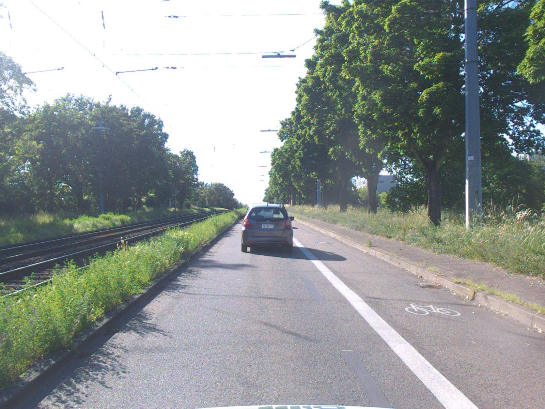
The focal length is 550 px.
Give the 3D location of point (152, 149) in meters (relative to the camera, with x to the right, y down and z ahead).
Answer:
(-15.59, -6.79, 71.44)

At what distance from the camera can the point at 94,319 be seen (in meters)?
6.35

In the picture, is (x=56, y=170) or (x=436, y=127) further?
(x=56, y=170)

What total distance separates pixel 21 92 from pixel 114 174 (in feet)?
92.2

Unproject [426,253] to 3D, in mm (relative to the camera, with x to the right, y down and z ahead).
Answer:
(4379, 1318, 15603)

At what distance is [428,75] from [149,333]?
1545cm

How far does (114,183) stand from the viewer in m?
64.3

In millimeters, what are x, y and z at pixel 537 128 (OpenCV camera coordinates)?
(10375, -2844, 21531)

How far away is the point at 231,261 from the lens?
14.3 metres

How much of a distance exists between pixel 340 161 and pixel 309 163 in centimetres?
296

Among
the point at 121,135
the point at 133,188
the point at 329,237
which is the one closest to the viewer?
the point at 329,237

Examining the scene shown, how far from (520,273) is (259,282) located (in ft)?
17.2

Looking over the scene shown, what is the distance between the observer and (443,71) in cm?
1930

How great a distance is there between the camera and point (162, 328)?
6.66 m

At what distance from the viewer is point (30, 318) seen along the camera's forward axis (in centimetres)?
561

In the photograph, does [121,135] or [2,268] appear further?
[121,135]

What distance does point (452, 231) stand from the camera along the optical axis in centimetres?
1633

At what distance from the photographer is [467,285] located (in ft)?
32.6

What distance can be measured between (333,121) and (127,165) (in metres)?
40.0

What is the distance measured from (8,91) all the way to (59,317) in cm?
3510

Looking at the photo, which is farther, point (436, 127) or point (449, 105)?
point (436, 127)

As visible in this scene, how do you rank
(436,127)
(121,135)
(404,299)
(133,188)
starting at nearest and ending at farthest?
(404,299) → (436,127) → (121,135) → (133,188)

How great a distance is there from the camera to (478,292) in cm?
946
